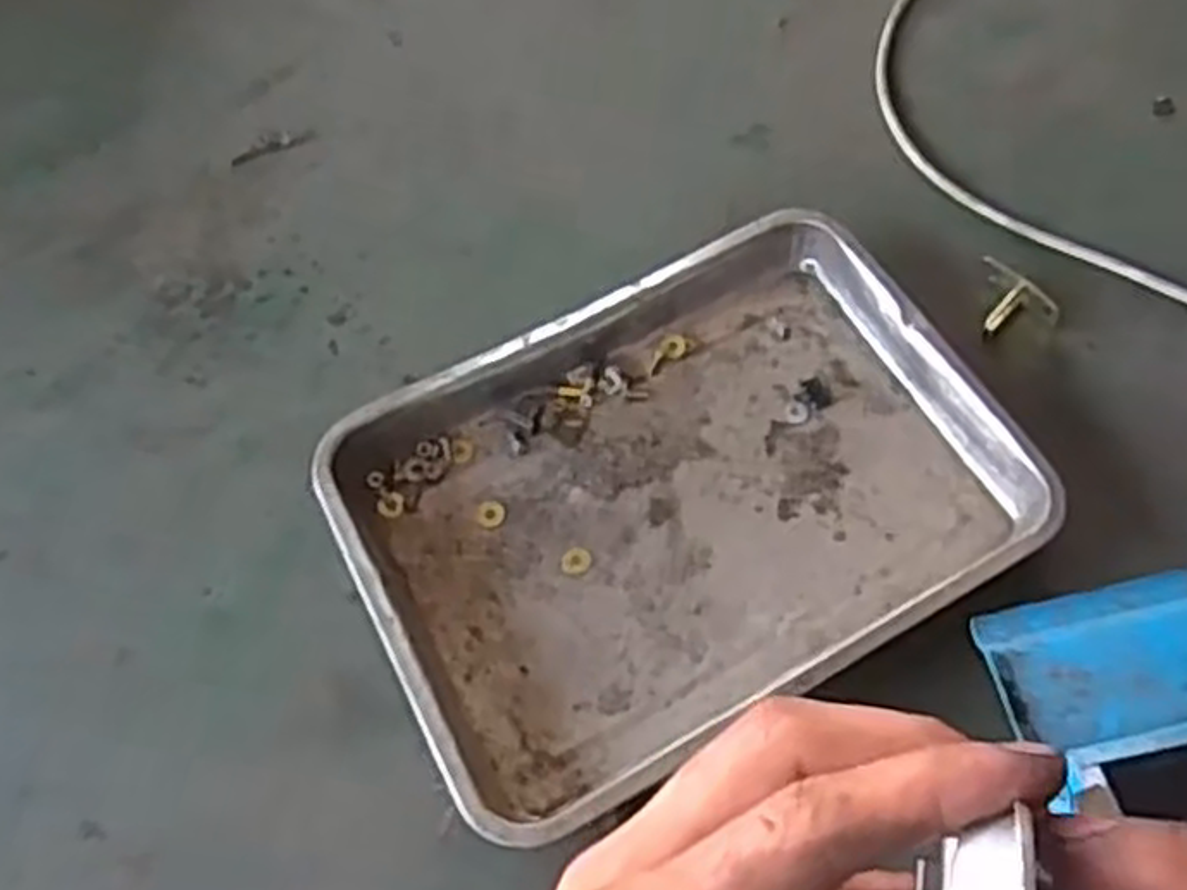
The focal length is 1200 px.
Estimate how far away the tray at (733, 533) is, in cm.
75.1
